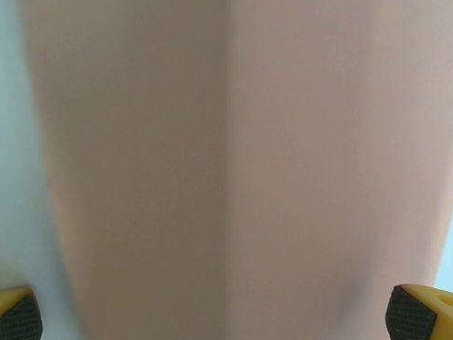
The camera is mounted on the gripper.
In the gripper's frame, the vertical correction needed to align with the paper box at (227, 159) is 2.7 cm up.
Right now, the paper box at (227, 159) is 4.1 cm from the gripper tips.
